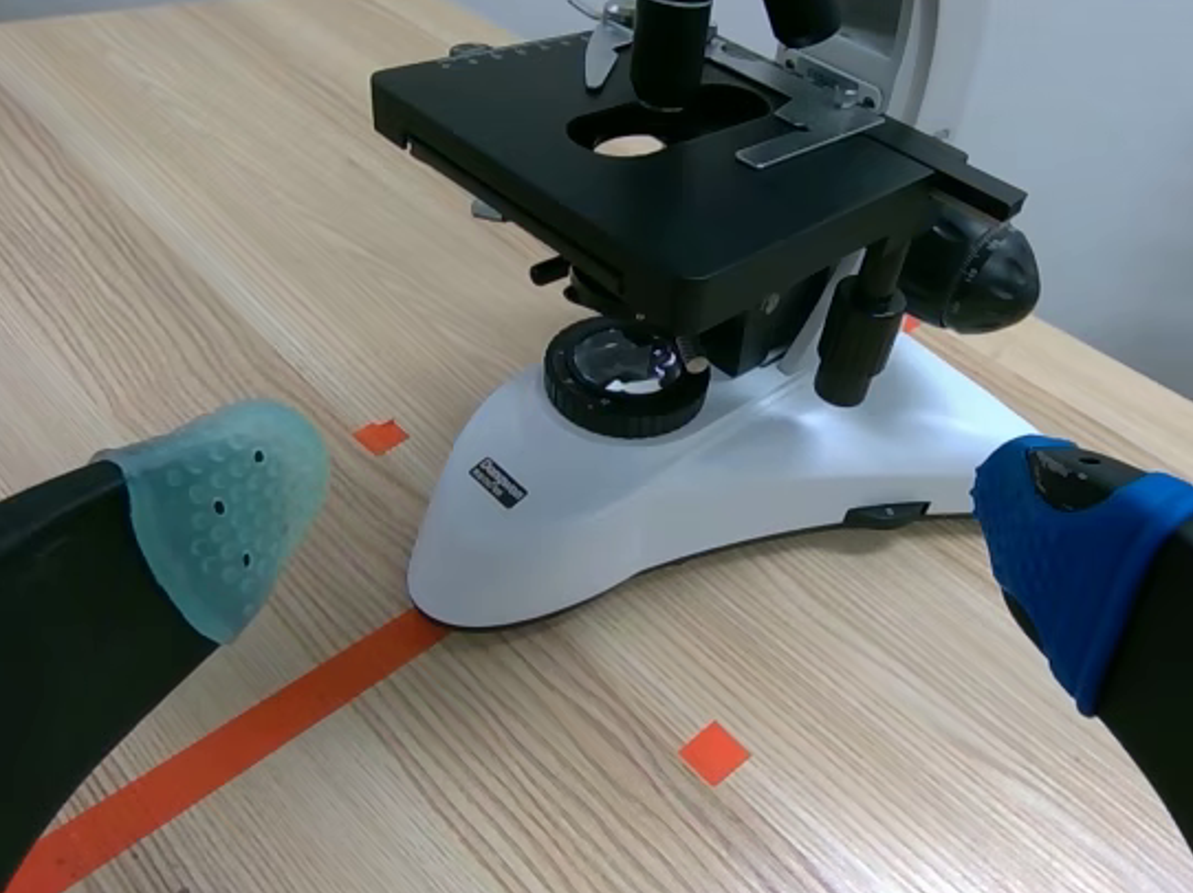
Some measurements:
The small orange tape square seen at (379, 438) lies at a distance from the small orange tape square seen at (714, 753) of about twenty-two centimetres.
